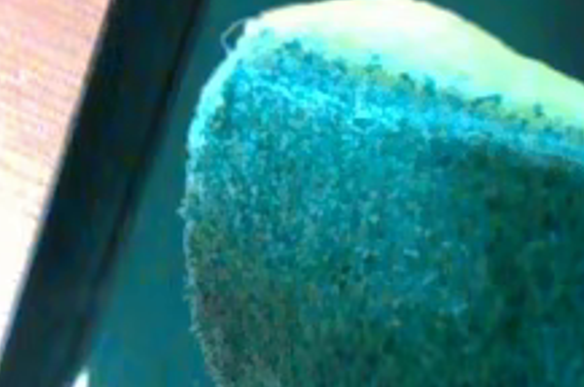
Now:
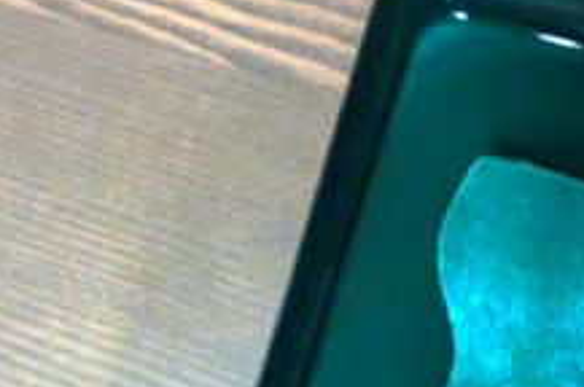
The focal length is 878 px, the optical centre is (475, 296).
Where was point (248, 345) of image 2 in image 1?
[16, 280]
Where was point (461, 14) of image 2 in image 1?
out of view
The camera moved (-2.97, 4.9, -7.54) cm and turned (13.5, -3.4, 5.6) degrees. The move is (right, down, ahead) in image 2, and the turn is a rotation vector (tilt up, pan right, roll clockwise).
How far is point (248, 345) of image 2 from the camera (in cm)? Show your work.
Match in image 1: (16, 280)
Lens distortion: small
Without the rotation = (16, 280) rotated by (-13.5, 3.4, -5.6) degrees = (79, 530)
Parallax in y = 530 - 345 = 185 px
Pixels from centre = 530 - 296 = 234 px
Depth = (focal length * move down - pixels from centre * move ahead) / parallax = (878 * 4.9 - 234 * (-7.54)) / 185 = (4302.2 - (-1764.36)) / 185 = 6066.56 / 185 = 32.8 cm
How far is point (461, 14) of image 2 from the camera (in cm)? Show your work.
Match in image 1: out of view, so can't triangulate
Estimated depth ~ 32.3 cm
